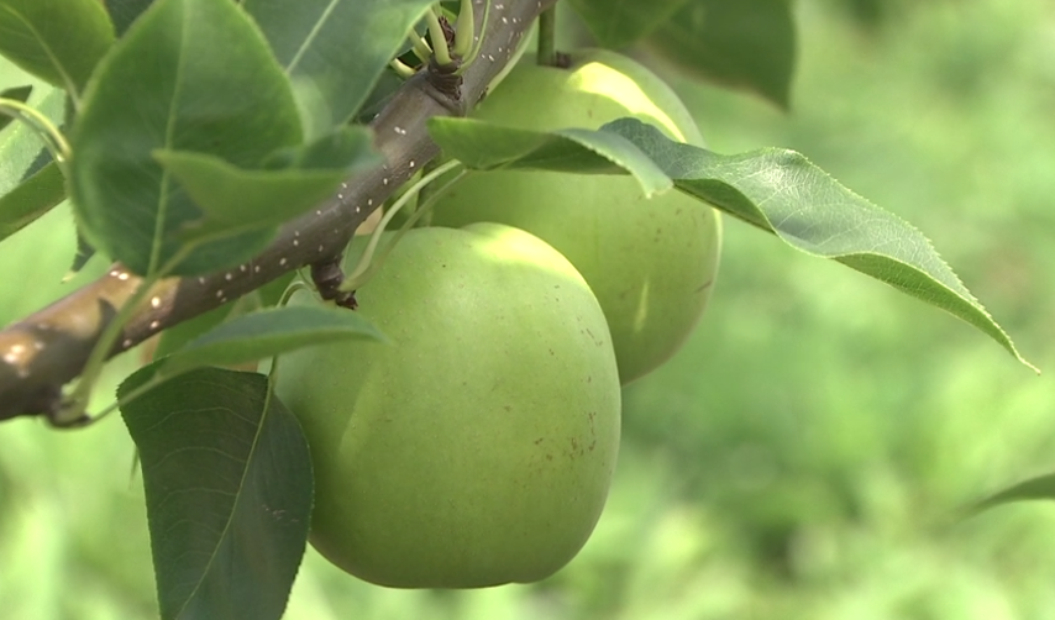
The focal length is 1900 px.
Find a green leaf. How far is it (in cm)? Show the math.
Position in the image: (750, 198)
Opposite edges: (434, 119), (1032, 366)
Span in the image = sqrt((1032 - 434)**2 + (366 - 119)**2) = 647 px
Actual span ~ 13.1 cm
Distance = focal length * actual span / span in the image = 1900 * 13.1 / 647 = 38.5 cm
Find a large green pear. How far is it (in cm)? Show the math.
Position in the image: (461, 414)
Opposite edges: (407, 587), (520, 231)
Span in the image = sqrt((520 - 407)**2 + (587 - 231)**2) = 374 px
Actual span ~ 8.3 cm
Distance = focal length * actual span / span in the image = 1900 * 8.3 / 374 = 42.2 cm
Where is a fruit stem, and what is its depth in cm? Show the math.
Position in the image: (388, 217)
Opposite edges: (340, 289), (451, 159)
Span in the image = sqrt((451 - 340)**2 + (289 - 159)**2) = 171 px
Actual span ~ 3.6 cm
Distance = focal length * actual span / span in the image = 1900 * 3.6 / 171 = 40.0 cm
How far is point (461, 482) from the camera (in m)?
0.419
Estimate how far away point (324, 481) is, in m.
0.426
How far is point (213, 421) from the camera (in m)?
0.412
